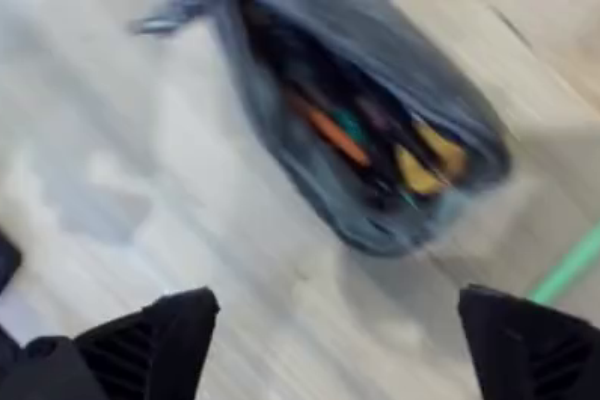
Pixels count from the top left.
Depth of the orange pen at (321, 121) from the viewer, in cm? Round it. 34 centimetres.
